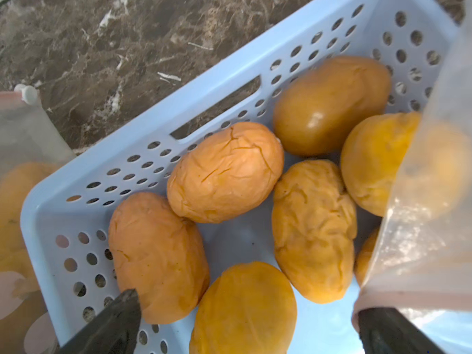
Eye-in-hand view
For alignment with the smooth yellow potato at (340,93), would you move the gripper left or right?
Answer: Easy: right.
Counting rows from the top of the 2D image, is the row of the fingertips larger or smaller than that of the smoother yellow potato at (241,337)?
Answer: The row number is smaller for the fingertips.
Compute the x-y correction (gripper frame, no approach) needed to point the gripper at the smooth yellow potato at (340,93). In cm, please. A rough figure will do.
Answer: It's 6 cm right and 6 cm up in the gripper's frame.
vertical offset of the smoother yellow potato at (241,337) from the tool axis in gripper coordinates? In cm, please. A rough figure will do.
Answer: The gripper should go 5 cm down.
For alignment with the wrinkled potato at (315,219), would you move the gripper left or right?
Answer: Easy: right.
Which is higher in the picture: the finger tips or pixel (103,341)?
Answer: The finger tips are higher in the picture.
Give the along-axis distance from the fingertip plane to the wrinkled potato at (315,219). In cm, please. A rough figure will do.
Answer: Still 5 cm.
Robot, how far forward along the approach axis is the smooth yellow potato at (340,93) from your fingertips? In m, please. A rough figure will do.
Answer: Approximately 0.08 m.
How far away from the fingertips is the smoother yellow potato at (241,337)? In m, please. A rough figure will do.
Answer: Roughly 0.05 m.
